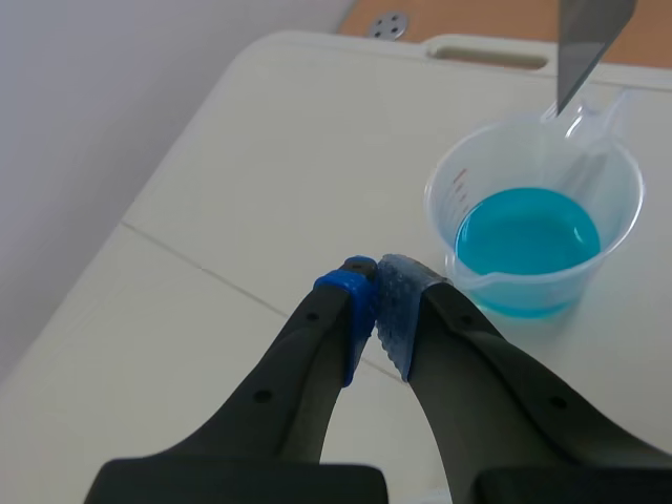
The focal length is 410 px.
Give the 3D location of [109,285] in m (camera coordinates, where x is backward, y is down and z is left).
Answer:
(-0.415, 0.025, 0.233)

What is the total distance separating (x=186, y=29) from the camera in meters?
0.564

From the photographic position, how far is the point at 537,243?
10.02 inches

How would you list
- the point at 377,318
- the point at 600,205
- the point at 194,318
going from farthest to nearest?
the point at 194,318 > the point at 600,205 > the point at 377,318

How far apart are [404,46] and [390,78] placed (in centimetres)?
4.1

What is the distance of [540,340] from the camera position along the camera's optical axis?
25.0 centimetres

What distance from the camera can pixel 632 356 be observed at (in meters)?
0.229

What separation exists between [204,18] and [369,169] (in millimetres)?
413

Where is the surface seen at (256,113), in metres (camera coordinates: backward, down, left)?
(-0.438, -0.155, 0.088)

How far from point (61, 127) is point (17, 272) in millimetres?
181

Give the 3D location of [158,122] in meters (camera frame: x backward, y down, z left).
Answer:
(-0.573, -0.193, 0.254)

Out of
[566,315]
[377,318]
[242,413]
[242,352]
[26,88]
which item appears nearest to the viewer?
[242,413]

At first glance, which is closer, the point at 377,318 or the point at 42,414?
the point at 377,318

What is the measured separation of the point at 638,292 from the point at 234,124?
391 mm

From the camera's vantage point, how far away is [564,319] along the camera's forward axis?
249mm

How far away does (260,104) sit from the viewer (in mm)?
441

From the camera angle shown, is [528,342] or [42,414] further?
[42,414]

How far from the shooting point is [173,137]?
0.598 m

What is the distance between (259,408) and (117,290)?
403 mm

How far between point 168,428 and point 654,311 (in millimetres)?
344

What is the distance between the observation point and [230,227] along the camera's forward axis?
385mm

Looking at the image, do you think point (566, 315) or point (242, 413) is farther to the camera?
point (566, 315)

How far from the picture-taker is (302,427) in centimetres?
6.8
